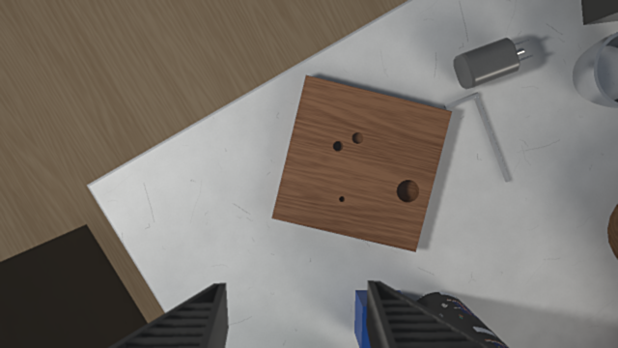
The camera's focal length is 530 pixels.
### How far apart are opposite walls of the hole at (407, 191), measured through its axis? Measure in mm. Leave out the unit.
19

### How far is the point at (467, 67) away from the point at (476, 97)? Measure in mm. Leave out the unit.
40

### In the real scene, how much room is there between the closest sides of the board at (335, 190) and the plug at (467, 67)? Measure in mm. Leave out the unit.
22

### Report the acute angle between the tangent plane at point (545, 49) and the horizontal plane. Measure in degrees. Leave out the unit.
0

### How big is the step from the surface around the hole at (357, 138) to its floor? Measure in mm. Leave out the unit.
6

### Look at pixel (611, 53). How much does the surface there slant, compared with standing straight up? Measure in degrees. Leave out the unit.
90

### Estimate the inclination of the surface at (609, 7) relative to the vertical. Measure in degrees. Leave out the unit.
0

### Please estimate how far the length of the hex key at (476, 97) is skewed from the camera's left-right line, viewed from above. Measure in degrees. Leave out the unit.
68

